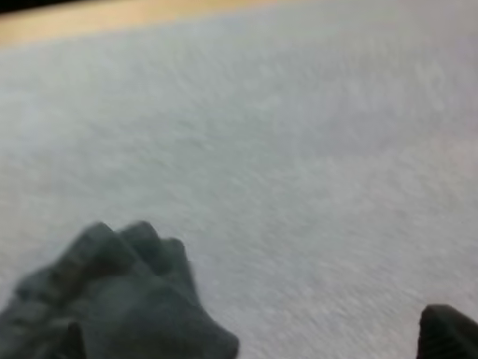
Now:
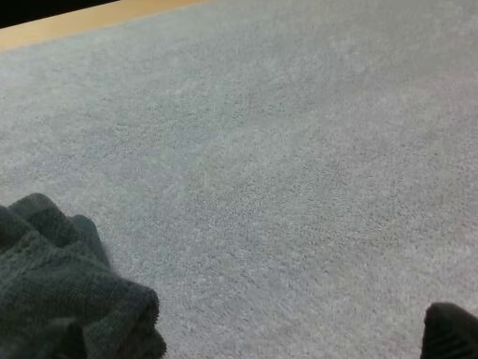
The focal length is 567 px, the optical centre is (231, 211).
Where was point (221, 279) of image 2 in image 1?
[288, 314]
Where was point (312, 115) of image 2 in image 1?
[387, 154]
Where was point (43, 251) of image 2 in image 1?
[148, 284]
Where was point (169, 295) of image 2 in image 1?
[242, 322]
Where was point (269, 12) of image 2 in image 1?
[360, 22]
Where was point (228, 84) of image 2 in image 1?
[312, 105]
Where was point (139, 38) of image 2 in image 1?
[231, 36]
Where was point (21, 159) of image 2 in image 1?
[119, 161]
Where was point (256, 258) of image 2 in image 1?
[320, 299]
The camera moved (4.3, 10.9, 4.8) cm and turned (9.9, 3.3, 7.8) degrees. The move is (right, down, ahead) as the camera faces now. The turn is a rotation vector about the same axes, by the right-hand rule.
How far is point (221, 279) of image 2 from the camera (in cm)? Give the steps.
Same point in image 1: (288, 314)
Lens distortion: small
Without the rotation = (288, 314) rotated by (-9.9, -3.3, -7.8) degrees = (278, 411)
Parallax in y = 411 - 279 = 132 px
Pixels from centre = 411 - 211 = 200 px
Depth = (focal length × move down - pixels from centre × move ahead) / parallax = (567 × 10.9 - 200 × 4.8) / 132 = (6180.3 - 960) / 132 = 5220.3 / 132 = 39.5 cm
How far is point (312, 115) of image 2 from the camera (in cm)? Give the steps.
Same point in image 1: (387, 154)
Lens distortion: small
Without the rotation = (387, 154) rotated by (-9.9, -3.3, -7.8) degrees = (349, 234)
Parallax in y = 234 - 115 = 119 px
Pixels from centre = 234 - 211 = 23 px
Depth = (focal length × move down - pixels from centre × move ahead) / parallax = (567 × 10.9 - 23 × 4.8) / 119 = (6180.3 - 110.4) / 119 = 6069.9 / 119 = 51.0 cm
